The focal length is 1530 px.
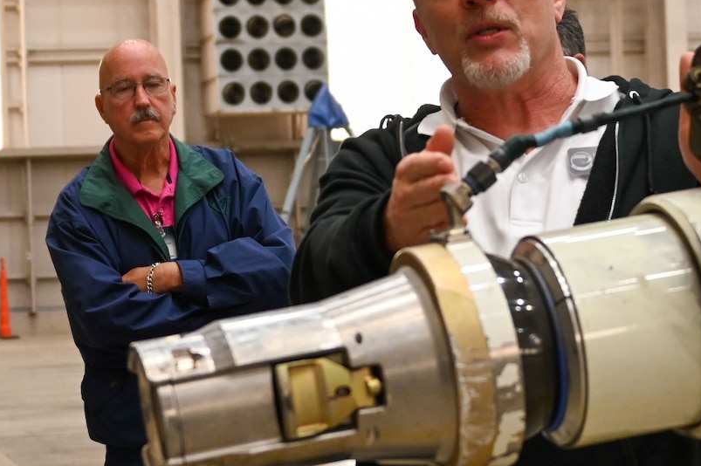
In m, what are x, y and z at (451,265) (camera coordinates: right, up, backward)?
(0.07, -0.02, -1.08)

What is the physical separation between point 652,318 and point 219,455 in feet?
1.07

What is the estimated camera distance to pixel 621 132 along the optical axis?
1.79 meters

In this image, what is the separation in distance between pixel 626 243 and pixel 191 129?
1825 centimetres

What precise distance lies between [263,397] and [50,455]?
8211mm

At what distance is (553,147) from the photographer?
1916 mm

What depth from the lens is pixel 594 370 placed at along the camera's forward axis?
1.08 meters

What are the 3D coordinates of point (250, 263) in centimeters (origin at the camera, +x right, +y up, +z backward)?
(-23, -7, -354)

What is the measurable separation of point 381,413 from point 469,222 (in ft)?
2.77

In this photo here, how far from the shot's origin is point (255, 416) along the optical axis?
3.34ft

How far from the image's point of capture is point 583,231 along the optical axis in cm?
115

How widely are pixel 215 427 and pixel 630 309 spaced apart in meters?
0.31

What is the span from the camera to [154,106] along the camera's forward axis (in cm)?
361

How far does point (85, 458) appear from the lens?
877 centimetres

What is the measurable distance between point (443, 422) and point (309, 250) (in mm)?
740

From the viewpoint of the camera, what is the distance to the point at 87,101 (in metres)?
19.0

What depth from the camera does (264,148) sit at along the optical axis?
19169 millimetres

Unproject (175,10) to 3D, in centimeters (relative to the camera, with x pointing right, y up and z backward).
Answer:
(-214, 270, -1863)
